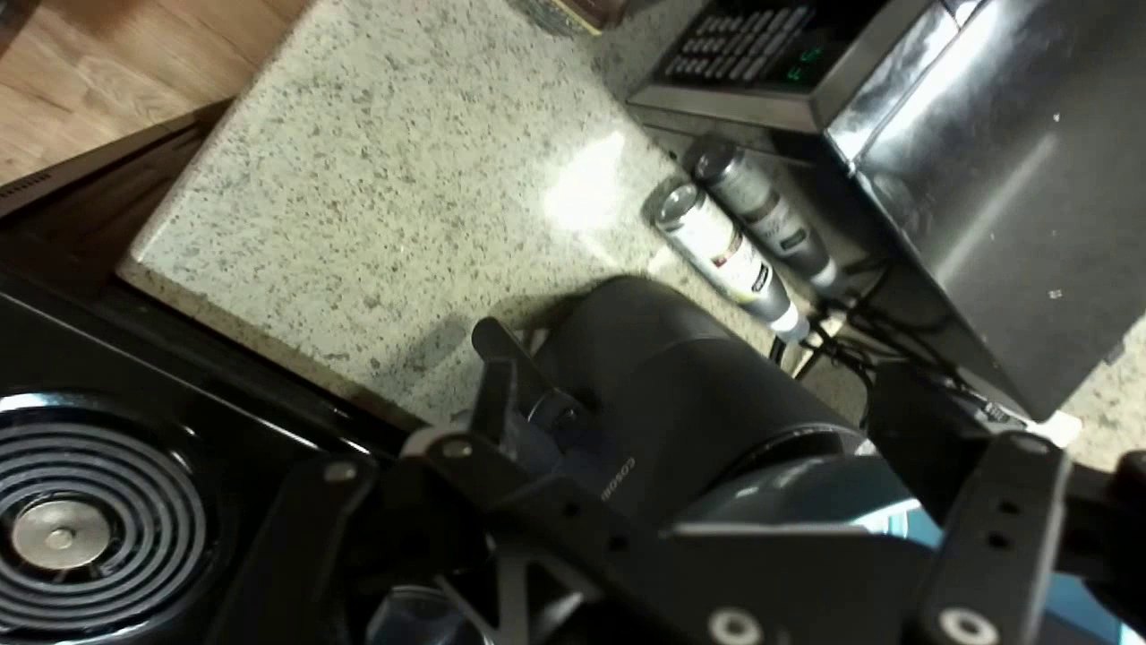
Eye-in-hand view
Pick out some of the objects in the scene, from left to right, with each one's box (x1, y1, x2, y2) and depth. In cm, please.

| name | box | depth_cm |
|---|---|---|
| black electric stove | [0, 270, 404, 645] | 48.9 |
| black air fryer | [474, 277, 863, 524] | 48.1 |
| stainless steel microwave | [629, 0, 1146, 419] | 36.8 |

